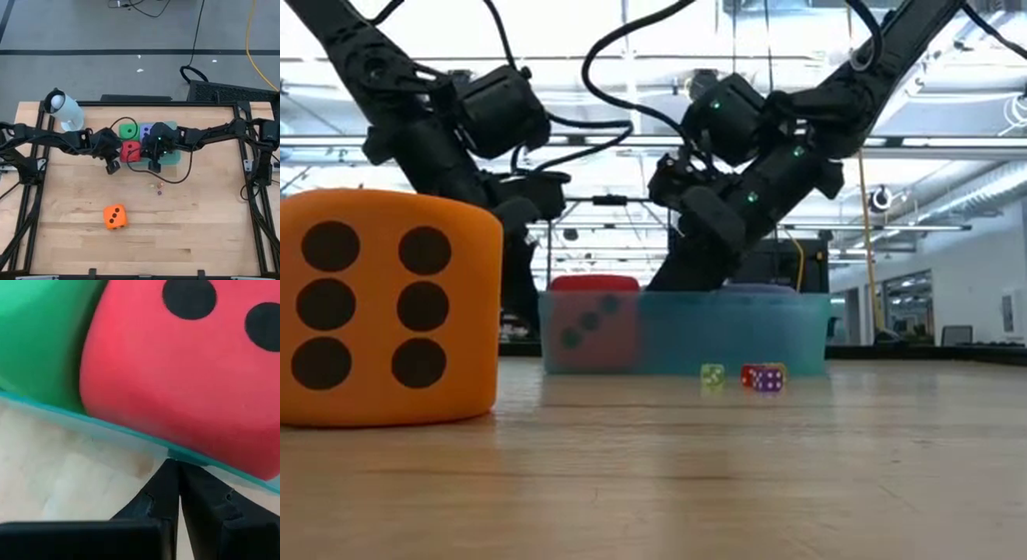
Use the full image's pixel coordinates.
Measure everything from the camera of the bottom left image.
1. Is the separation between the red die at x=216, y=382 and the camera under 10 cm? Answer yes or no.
Yes.
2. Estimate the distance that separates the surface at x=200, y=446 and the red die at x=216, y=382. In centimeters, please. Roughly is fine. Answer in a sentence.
The actual distance between the surface at x=200, y=446 and the red die at x=216, y=382 is close to 2 cm.
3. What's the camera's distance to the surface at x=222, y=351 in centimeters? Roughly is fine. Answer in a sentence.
From the lens, the surface at x=222, y=351 is about 8 cm away.
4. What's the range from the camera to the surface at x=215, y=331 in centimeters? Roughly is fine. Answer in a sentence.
Along the camera's viewing axis, the surface at x=215, y=331 is 8 cm out.
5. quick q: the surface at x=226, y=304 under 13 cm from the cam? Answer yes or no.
Yes.
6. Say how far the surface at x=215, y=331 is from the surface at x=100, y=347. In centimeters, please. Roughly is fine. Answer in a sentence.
The Euclidean distance from the surface at x=215, y=331 to the surface at x=100, y=347 measures 4 cm.
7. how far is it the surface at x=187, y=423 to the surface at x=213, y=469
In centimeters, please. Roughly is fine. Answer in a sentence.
The vector from the surface at x=187, y=423 to the surface at x=213, y=469 has a length of 3 cm.
